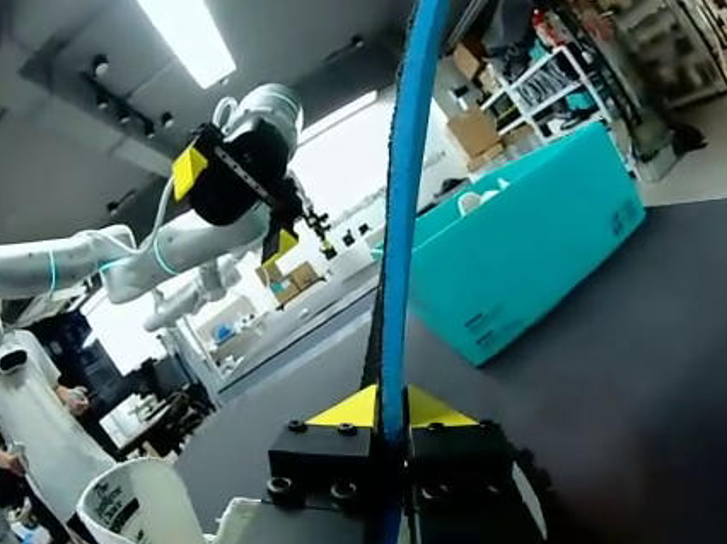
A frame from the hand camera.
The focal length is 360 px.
The estimated depth of the point at (x=514, y=104) from the camera is 3.79 m.
The point at (x=383, y=195) has a depth from the camera of 4.03 m.
The depth of the point at (x=250, y=26) is 2.92 m.
Relative to the camera, the point at (x=273, y=208) sits at a depth of 0.35 m.
